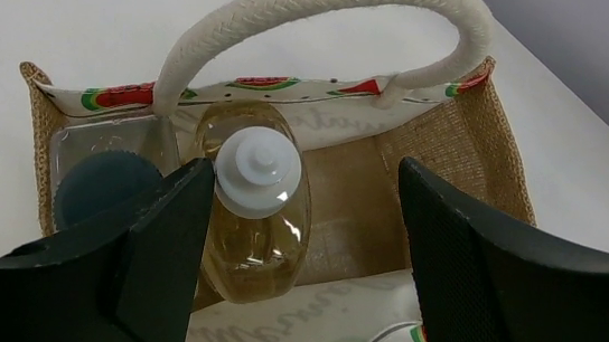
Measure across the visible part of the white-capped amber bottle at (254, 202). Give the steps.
True size ≈ 8.7 cm
Opposite edges: (251, 102), (258, 299)
Apparent size = √((258 - 251)² + (299 - 102)²) = 197 px
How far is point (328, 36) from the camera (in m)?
0.394
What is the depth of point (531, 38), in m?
0.461
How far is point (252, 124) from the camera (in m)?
0.189
